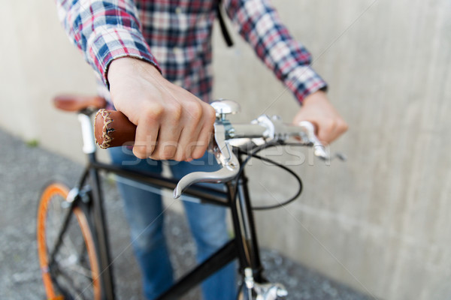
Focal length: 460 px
1. How wide do my fingers need to spread to hold the brown leather handlebar grip seen at column 113, row 129 (cm)?
4.1
2. How far back from the lens is the brown leather handlebar grip seen at column 113, row 129 (cm)?
47.2
